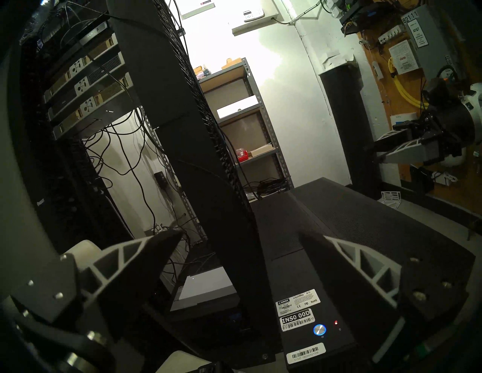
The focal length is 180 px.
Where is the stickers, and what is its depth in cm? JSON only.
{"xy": [297, 304], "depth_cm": 27.5}
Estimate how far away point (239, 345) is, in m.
0.817
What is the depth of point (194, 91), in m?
0.551
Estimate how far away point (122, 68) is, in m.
0.558
